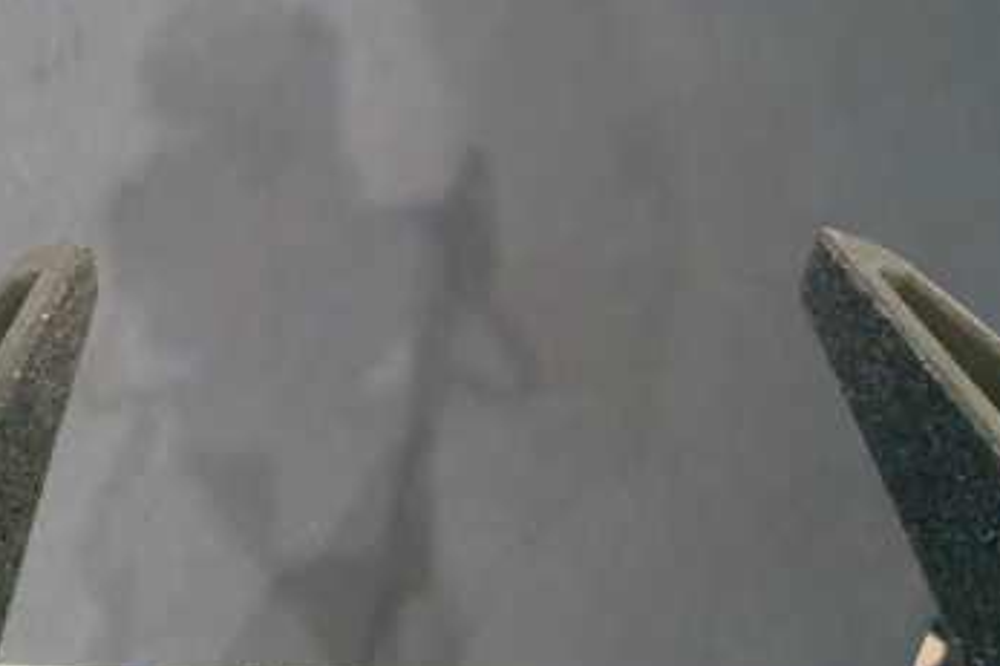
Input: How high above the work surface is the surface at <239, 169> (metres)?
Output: 0.000 metres.
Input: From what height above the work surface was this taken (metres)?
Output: 0.312 metres.
